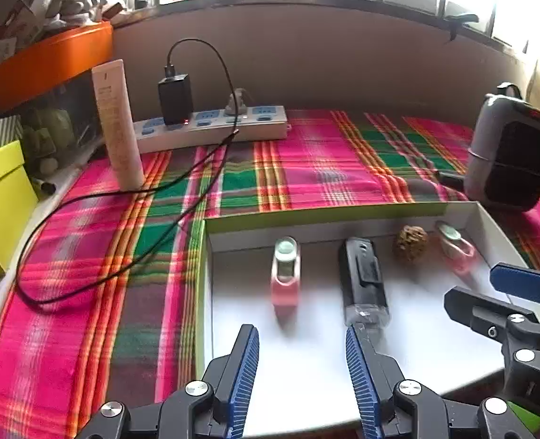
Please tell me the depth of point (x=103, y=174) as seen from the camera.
34.9cm
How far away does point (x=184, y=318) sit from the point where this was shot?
18.5cm
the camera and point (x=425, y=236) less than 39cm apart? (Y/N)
Y
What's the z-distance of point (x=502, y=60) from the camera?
44.2cm
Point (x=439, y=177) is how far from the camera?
31.2cm
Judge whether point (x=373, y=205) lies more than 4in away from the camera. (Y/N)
Y
